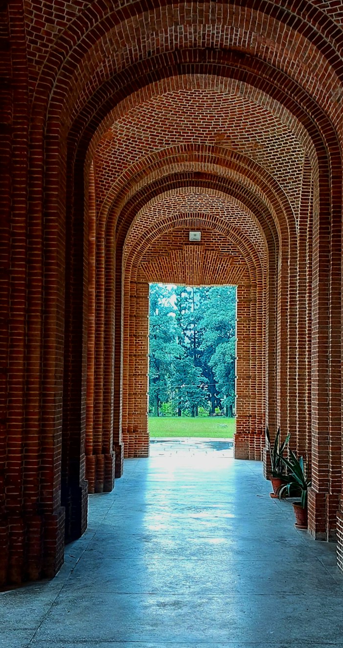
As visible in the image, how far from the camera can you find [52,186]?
8.42m

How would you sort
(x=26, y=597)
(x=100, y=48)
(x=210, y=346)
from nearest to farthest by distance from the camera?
1. (x=26, y=597)
2. (x=100, y=48)
3. (x=210, y=346)

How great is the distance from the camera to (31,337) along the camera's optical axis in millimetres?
8239

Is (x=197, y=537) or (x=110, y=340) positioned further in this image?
(x=110, y=340)

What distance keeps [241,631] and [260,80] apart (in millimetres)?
6851

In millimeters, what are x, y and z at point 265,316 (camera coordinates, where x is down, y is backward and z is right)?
(-163, -18302, 2106)

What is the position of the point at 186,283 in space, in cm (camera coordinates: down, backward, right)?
(-110, -2221, 42)

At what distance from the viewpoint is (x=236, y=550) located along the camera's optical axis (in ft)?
31.3

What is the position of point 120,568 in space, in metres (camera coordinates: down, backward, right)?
(2.51, -8.56, -0.53)

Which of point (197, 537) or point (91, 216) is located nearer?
point (197, 537)

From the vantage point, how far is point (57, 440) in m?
8.65

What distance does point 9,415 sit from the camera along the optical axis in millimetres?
8025

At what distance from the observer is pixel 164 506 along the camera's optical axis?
12.7 m

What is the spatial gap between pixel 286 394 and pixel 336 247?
5947mm

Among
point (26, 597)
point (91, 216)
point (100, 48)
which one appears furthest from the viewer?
point (91, 216)

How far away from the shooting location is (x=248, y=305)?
21.7m

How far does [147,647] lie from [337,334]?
194 inches

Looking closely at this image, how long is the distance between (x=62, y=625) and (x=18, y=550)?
1.42 meters

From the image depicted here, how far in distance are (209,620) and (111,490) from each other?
7.84 metres

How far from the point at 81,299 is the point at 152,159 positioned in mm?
5518

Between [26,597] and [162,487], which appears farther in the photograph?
[162,487]

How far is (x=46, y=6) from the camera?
7954 mm

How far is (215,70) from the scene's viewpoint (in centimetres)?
1066
